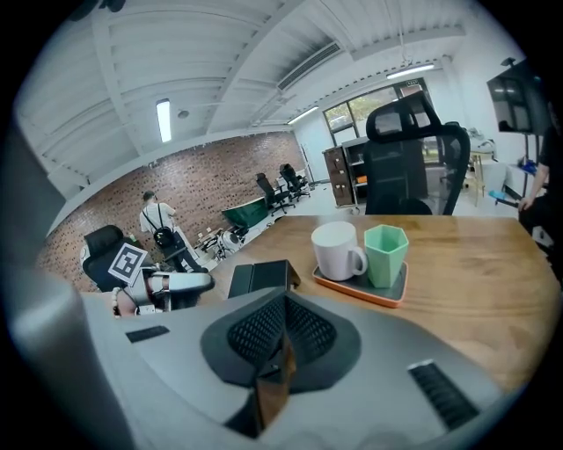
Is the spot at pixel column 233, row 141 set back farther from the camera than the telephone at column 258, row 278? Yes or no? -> Yes.
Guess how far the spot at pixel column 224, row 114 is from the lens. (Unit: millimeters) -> 2404 millimeters.
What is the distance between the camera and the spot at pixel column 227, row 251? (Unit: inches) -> 78.3 inches.
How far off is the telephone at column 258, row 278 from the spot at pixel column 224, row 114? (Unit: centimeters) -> 363.4 centimeters.
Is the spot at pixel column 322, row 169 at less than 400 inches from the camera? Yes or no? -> Yes.
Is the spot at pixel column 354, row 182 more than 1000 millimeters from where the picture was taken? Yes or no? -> Yes.
